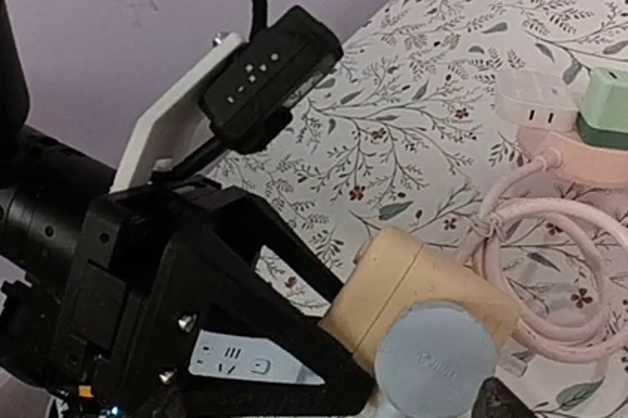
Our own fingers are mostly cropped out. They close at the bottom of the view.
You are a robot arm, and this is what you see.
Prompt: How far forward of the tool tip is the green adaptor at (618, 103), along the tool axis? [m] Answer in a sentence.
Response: The gripper's remaining advance to be level with the green adaptor at (618, 103) is 0.20 metres.

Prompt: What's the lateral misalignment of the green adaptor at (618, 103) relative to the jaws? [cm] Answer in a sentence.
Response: The horizontal offset in the image from the tool tip to the green adaptor at (618, 103) is 18 centimetres to the right.

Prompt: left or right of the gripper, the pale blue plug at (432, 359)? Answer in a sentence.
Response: Relative to the gripper, the pale blue plug at (432, 359) is on the right.

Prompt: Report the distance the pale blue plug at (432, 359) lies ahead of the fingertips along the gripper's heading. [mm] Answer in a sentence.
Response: Along where the gripper points, the separation between its tips and the pale blue plug at (432, 359) is 35 millimetres.

